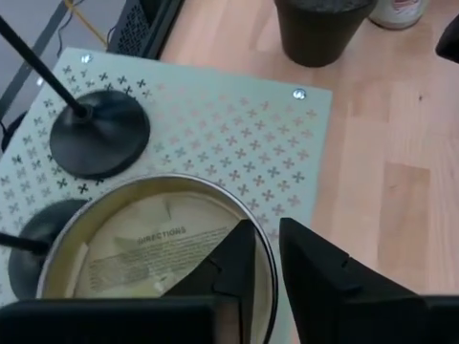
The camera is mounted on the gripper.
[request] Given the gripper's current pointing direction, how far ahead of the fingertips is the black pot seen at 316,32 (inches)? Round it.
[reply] 10 inches
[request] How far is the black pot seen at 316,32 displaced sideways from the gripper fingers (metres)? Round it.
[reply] 0.07 metres right
